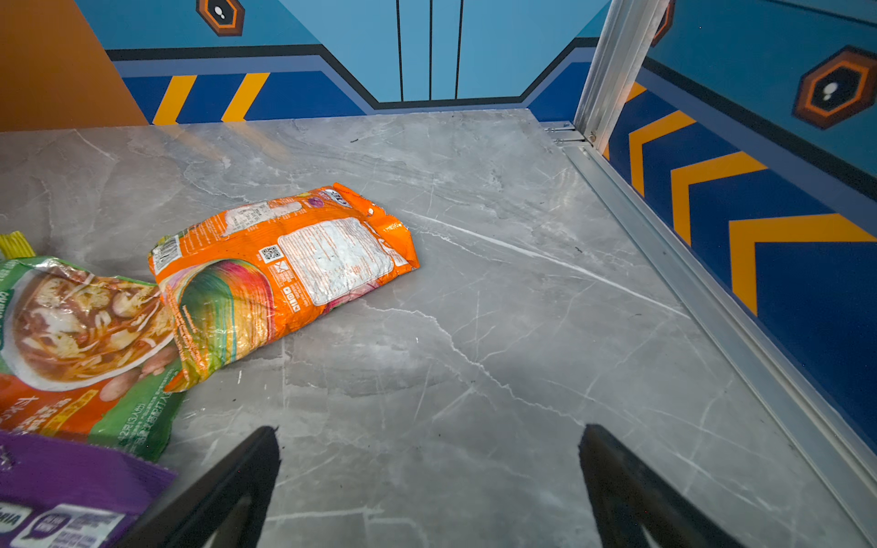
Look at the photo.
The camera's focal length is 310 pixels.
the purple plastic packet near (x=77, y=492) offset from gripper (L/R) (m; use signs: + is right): -0.14
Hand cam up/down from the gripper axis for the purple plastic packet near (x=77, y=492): down
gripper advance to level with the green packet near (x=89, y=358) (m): 0.08
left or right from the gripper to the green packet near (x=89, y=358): left
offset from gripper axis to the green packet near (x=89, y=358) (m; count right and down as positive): [-0.20, 0.04]
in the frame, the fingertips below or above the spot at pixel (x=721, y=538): above
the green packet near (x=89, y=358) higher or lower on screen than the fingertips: higher
